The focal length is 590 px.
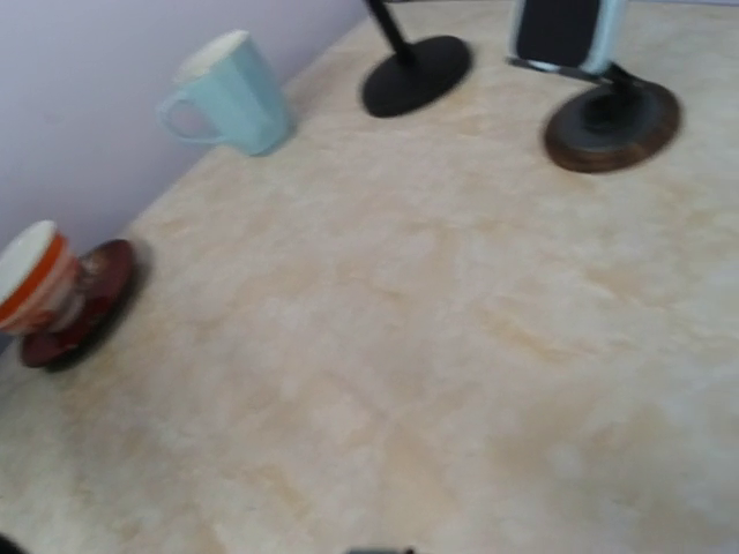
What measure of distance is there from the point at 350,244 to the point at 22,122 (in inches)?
17.14

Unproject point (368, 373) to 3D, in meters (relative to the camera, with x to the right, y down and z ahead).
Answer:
(0.003, 0.054, 0.330)

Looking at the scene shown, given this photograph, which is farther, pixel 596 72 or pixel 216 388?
pixel 216 388

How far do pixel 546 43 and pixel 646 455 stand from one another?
0.755 ft

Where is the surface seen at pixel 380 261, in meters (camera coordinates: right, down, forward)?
(0.011, -0.011, 0.390)

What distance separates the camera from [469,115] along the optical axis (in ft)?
1.500

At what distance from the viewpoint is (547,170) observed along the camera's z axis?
369 mm

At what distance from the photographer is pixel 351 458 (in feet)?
0.973

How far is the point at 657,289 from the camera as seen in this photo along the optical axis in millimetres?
272

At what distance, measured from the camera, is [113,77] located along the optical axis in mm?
631

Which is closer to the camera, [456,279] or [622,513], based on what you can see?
[622,513]

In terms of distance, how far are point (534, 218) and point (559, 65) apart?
91 millimetres

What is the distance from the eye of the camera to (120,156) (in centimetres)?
66.8

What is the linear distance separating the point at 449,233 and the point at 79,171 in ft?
1.589

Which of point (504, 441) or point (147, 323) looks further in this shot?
point (147, 323)

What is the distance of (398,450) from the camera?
28.6cm

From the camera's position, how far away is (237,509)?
0.308 m
